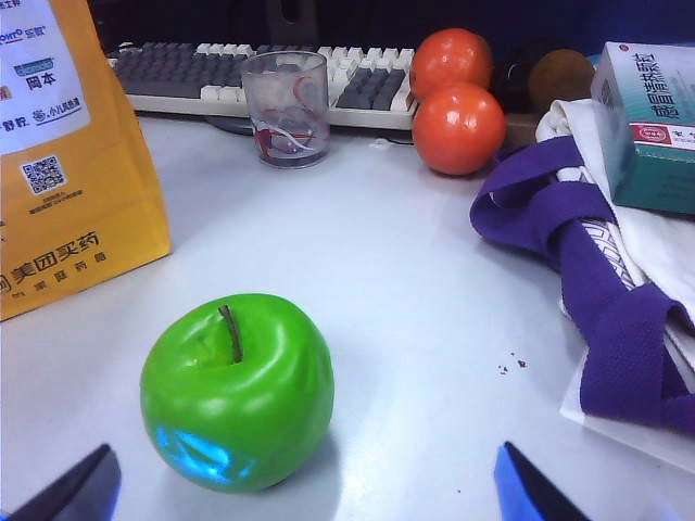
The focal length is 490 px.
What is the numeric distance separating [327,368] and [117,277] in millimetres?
212

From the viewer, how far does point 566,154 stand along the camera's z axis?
1.076 feet

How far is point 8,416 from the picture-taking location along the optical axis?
0.858ft

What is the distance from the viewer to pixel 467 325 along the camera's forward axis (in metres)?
0.299

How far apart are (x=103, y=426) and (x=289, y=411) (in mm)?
125

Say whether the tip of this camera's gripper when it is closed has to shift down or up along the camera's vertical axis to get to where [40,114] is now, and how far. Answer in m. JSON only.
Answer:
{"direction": "up", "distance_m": 0.115}

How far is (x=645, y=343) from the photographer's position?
21.5 cm

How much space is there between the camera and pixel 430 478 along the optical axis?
22.4 centimetres

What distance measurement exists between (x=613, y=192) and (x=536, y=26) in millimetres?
361

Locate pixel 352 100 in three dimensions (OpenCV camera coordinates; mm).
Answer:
(-1, -163, 509)

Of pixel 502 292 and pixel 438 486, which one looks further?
pixel 502 292

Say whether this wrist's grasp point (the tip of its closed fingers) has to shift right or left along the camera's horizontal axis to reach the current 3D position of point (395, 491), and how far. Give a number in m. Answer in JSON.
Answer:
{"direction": "right", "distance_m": 0.028}

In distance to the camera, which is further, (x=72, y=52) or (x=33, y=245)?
(x=33, y=245)

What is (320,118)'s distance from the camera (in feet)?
1.525

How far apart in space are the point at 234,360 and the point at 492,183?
0.735ft

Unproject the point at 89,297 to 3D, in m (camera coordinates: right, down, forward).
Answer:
(-0.180, 0.027, 0.337)

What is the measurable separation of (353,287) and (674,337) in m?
0.182

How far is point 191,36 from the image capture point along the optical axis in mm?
694

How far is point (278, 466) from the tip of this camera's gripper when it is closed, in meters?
0.112

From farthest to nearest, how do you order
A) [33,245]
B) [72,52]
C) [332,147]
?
[332,147] > [33,245] > [72,52]

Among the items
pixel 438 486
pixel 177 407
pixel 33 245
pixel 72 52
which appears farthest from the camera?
pixel 33 245

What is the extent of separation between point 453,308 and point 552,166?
0.115m

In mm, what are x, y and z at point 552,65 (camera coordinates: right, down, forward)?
(166, -161, 415)

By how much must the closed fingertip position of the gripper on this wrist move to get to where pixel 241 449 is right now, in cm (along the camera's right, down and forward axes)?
(-3.3, 3.4, 9.0)

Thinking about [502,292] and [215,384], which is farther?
[502,292]

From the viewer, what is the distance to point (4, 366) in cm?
29.0

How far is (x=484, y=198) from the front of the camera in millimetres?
351
